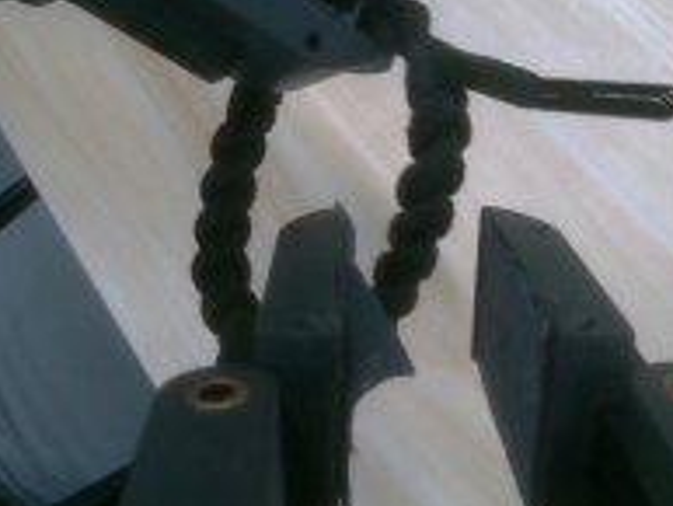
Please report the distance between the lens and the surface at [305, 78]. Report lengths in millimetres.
117 mm
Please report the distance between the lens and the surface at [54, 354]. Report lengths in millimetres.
265 mm
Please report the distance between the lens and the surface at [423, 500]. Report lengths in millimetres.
164 mm
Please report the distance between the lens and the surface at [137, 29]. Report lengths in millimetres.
109 mm
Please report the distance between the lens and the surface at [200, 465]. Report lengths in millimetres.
61 mm
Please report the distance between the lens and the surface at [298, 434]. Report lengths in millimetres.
73 mm
